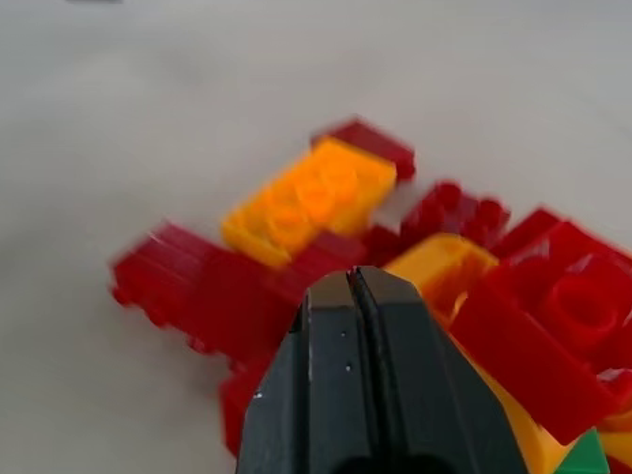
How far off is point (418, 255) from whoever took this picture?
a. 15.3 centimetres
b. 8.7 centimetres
a. 15.3 centimetres
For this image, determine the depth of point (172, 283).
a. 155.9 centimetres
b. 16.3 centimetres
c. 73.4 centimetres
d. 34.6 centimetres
b. 16.3 centimetres
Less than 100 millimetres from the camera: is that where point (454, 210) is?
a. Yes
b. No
b. No
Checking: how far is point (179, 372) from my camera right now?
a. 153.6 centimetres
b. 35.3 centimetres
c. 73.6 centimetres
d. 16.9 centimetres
d. 16.9 centimetres
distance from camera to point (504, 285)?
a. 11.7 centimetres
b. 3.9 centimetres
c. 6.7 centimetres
a. 11.7 centimetres
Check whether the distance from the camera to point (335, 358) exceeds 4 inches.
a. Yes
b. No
b. No
